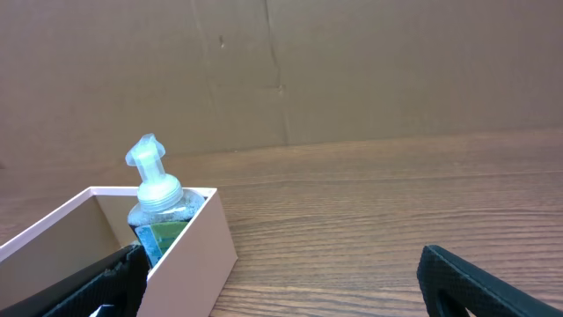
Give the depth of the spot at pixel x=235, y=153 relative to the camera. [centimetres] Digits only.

65

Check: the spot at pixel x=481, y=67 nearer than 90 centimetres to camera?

Yes.

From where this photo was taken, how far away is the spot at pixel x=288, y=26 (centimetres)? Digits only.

53

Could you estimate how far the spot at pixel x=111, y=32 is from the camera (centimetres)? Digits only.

58

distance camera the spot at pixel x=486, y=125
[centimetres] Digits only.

56

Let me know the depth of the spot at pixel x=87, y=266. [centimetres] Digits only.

36

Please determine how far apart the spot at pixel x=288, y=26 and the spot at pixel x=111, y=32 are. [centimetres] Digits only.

37

